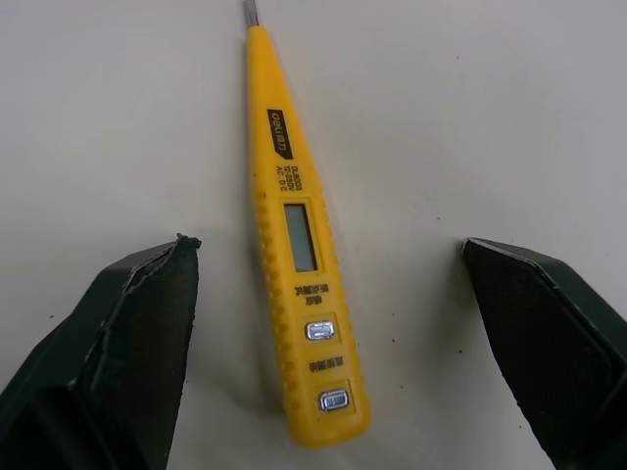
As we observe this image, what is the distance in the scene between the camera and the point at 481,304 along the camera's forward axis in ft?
0.304

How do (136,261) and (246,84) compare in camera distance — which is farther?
(246,84)

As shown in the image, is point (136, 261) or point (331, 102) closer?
point (136, 261)

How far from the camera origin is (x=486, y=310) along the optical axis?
90mm

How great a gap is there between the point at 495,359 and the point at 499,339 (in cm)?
1.3

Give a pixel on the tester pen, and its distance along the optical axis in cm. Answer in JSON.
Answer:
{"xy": [294, 225], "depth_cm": 9.1}

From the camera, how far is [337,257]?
0.097 m

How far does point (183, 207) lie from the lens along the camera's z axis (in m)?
0.099

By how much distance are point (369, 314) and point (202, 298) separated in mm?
40

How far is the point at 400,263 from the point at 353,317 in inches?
0.72

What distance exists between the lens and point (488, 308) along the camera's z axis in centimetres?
8.9

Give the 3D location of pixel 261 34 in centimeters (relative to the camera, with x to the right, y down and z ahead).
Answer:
(-1.5, -5.7, 10.9)

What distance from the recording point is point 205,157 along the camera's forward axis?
0.102m

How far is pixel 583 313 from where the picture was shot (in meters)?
0.062

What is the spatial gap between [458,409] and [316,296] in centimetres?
4.3

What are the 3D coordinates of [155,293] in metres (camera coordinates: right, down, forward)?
(-0.030, 0.011, 0.071)

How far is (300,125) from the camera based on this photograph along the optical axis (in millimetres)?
102
